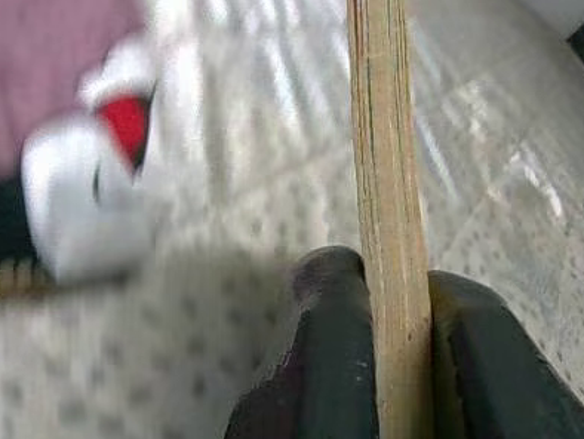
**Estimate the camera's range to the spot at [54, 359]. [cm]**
18.0cm

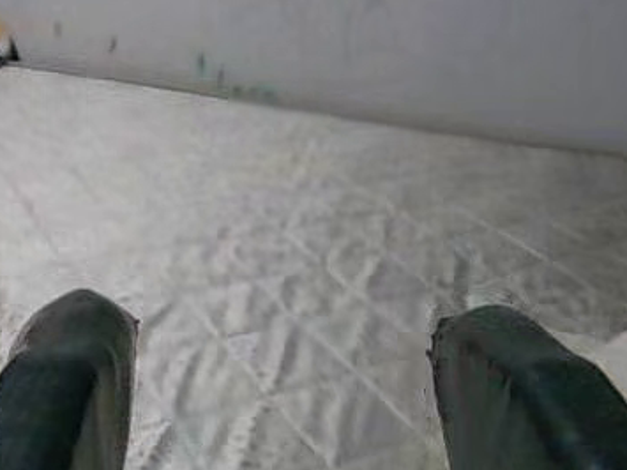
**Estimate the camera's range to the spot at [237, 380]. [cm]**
67.3cm

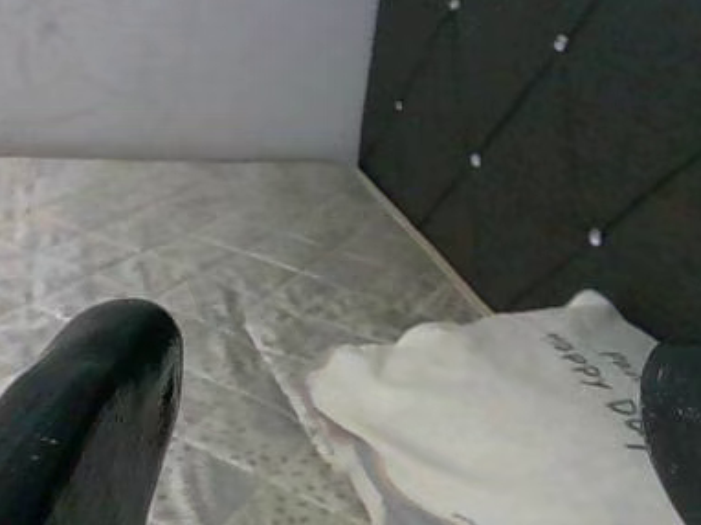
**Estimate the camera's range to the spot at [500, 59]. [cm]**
96.2cm

